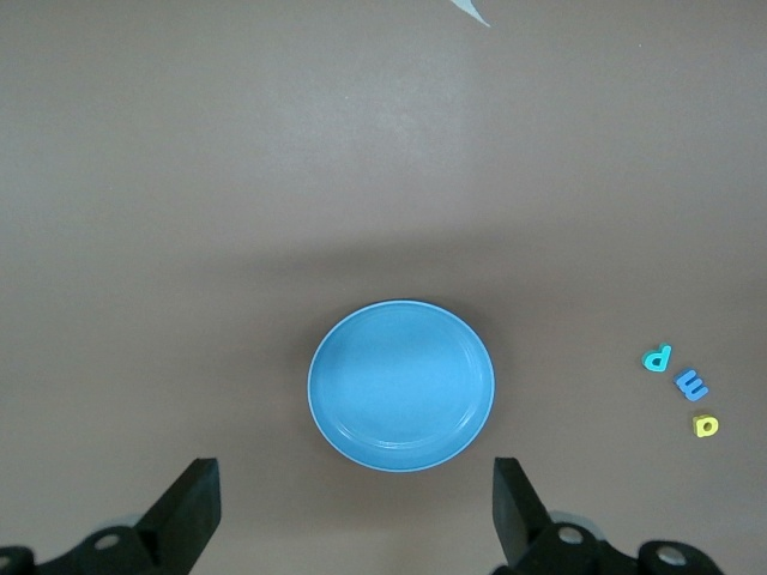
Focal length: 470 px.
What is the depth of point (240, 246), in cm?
47.3
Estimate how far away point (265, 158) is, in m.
0.45
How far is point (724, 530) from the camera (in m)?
0.57
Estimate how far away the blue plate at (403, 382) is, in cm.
49.8
